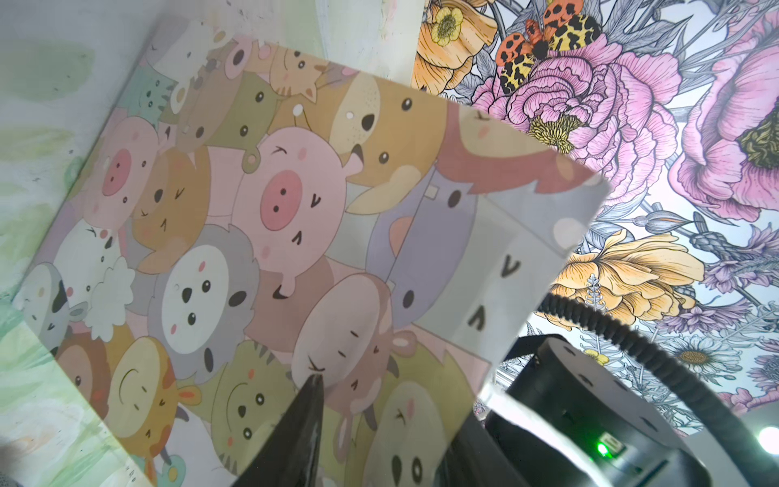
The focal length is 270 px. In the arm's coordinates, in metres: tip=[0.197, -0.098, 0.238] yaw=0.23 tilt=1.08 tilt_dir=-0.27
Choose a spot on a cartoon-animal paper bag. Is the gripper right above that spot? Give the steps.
Cartoon-animal paper bag: pixel (295, 210)
Going straight down, the gripper lands at: (222, 275)
Gap right in the image ≈ 0.030 m
Gap up in the image ≈ 0.026 m
Image right, in the arm's axes = (cos(yaw), sin(yaw)) = (cos(0.23), sin(0.23)) = (0.974, 0.228)
Image up, in the arm's axes = (-sin(yaw), cos(yaw)) = (-0.228, 0.974)
Move = gap right × image right + gap up × image up = 0.030 × (0.974, 0.228) + 0.026 × (-0.228, 0.974) = (0.023, 0.032) m
Goal = tip + move = (0.197, -0.098) + (0.023, 0.032) = (0.220, -0.066) m
Length of the move = √(0.023² + 0.032²) = 0.039 m
Lined up (within 0.02 m)? 0.039 ≥ 0.02, so no
